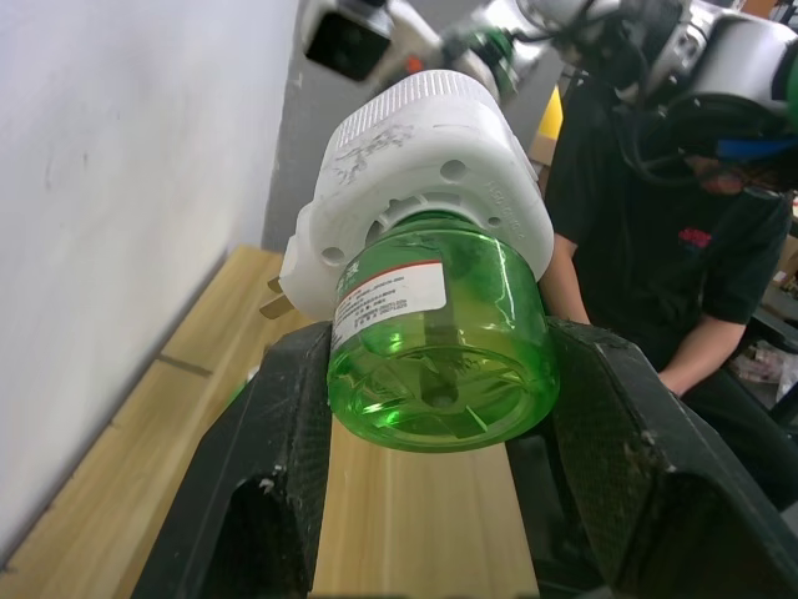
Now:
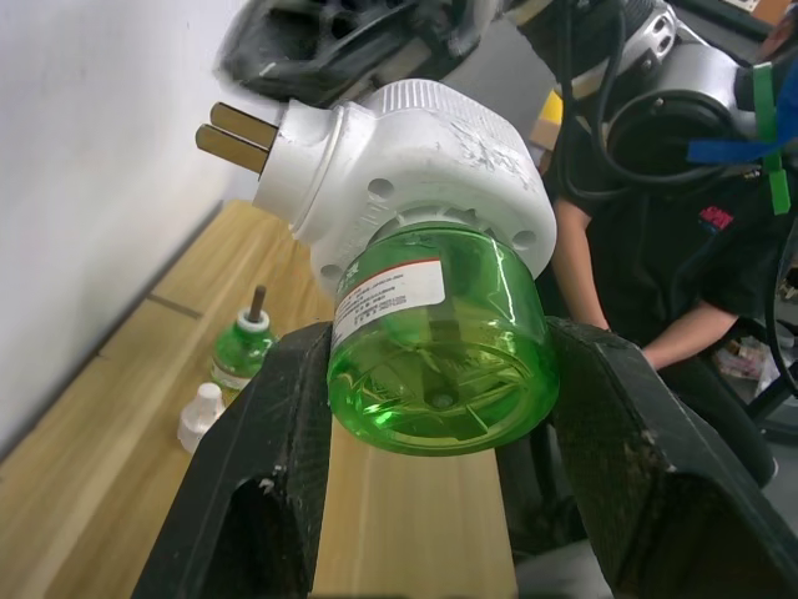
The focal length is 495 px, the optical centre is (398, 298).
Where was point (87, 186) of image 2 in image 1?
[92, 263]
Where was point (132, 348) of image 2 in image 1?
[145, 414]
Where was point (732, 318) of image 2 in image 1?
[741, 328]
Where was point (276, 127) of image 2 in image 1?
moved
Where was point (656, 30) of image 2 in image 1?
moved
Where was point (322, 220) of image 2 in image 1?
moved
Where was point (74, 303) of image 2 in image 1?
[85, 377]
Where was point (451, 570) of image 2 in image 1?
out of view
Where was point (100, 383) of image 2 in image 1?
[114, 454]
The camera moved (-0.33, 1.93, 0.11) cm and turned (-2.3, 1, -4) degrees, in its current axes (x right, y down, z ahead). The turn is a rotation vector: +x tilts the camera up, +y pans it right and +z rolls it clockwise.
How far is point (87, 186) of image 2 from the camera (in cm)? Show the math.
Same point in image 1: (92, 263)
Lens distortion: small
Without the rotation = (92, 263) rotated by (2.3, -1, 4) degrees = (82, 221)
Disparity in y = 221 − 186 = 35 px
Pixels from centre = 221 − 298 = -77 px
Depth = (focal length × move down − pixels from centre × move ahead) ÷ disparity = (495 × 1.93 − (-77) × 0.11) ÷ 35 = (955.35 − (-8.47)) ÷ 35 = 963.82 ÷ 35 = 27.5 cm
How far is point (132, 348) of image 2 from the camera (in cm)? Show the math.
Same point in image 1: (145, 414)
Lens distortion: small
Without the rotation = (145, 414) rotated by (2.3, -1, 4) degrees = (129, 376)
Disparity in y = 376 − 348 = 28 px
Pixels from centre = 376 − 298 = 78 px
Depth = (focal length × move down − pixels from centre × move ahead) ÷ disparity = (495 × 1.93 − 78 × 0.11) ÷ 28 = (955.35 − 8.58) ÷ 28 = 946.77 ÷ 28 = 33.8 cm
